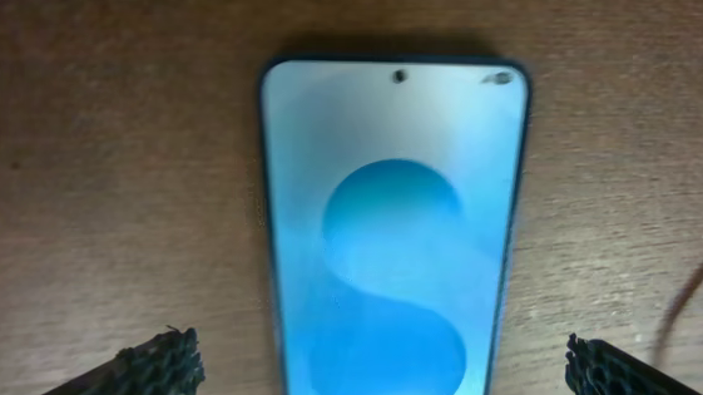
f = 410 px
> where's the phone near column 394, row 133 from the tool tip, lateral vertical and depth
Right by 0.0 in, then up by 1.6 in, then forward by 1.8 in.
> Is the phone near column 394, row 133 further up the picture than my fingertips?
Yes.
